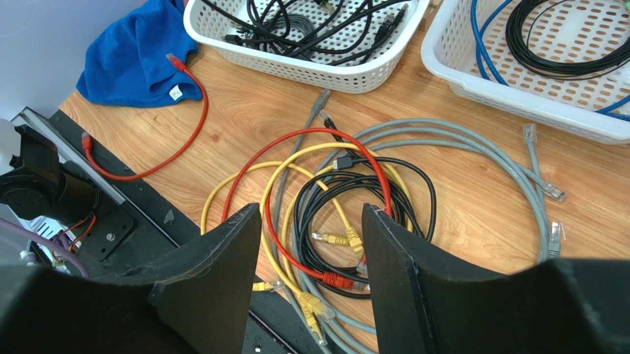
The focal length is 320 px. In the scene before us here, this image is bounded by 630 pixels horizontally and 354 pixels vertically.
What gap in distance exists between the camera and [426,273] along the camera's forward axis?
67mm

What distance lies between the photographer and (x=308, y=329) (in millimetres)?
337

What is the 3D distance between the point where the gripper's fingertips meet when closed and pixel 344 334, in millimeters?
238

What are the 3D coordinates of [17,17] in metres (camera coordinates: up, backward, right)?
(0.276, -0.552, -0.512)

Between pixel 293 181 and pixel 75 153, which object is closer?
pixel 293 181

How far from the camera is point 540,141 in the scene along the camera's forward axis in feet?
1.245

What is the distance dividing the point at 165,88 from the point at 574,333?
0.607m

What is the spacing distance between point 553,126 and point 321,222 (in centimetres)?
30.0

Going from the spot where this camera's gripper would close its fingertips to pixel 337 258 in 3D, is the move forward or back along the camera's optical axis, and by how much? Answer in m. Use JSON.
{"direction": "forward", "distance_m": 0.223}

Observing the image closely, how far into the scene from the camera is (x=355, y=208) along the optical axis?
15.50 inches

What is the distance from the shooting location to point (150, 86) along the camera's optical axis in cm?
54.4

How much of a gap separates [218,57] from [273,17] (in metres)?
0.120

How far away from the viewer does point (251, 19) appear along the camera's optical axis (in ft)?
1.672

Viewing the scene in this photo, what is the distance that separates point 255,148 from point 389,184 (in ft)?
0.659

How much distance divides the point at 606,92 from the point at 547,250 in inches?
8.41

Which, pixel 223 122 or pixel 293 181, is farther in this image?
pixel 223 122

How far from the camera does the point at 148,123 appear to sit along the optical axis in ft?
1.752

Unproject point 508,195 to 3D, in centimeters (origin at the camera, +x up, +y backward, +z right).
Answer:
(-2.2, -36.1, 22.7)

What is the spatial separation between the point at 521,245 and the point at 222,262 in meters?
0.357

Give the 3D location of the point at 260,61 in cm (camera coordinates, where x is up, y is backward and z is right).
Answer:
(16.7, -46.2, -7.4)

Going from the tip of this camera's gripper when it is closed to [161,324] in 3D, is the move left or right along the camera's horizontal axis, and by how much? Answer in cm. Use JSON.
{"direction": "left", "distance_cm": 2.7}

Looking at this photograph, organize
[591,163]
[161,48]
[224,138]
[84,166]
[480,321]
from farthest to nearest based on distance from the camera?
[161,48] > [84,166] > [224,138] > [591,163] > [480,321]

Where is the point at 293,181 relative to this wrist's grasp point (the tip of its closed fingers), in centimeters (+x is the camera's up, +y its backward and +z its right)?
(1.0, -27.9, -2.3)

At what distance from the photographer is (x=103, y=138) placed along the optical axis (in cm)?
54.2

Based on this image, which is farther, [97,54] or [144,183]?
[97,54]

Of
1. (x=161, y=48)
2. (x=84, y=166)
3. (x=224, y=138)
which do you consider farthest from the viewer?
(x=161, y=48)

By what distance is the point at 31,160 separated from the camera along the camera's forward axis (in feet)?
1.184
